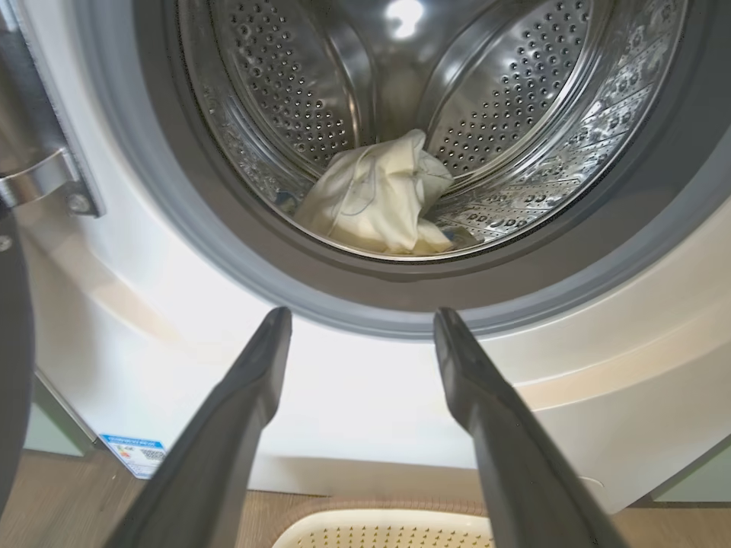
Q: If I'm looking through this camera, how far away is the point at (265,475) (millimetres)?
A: 423
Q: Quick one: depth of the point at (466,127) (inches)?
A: 19.7
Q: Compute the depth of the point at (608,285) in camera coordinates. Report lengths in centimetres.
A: 23.3
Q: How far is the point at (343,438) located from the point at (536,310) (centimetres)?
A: 21.1
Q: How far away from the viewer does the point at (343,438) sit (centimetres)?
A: 34.9
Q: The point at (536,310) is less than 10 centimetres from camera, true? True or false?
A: False
